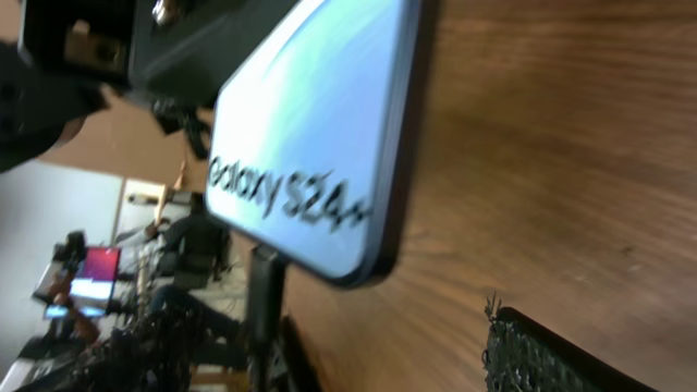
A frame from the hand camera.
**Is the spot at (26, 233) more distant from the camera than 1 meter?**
yes

